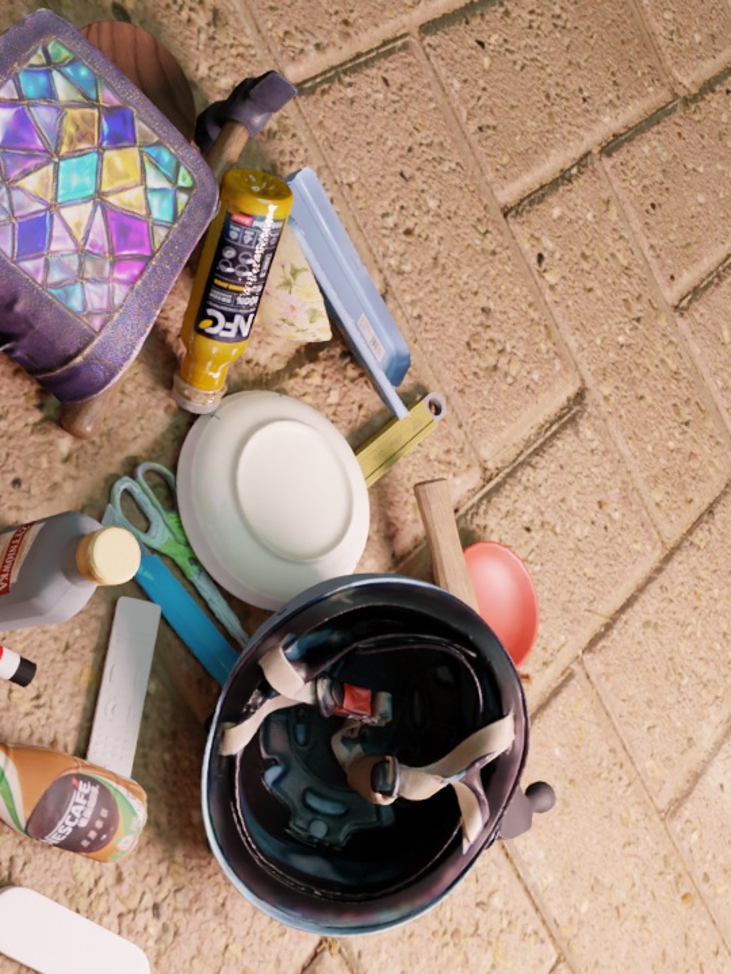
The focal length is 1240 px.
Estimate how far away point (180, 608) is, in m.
0.93
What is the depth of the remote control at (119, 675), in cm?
89.8
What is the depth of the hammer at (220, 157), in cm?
94.2
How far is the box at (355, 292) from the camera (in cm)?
104.4
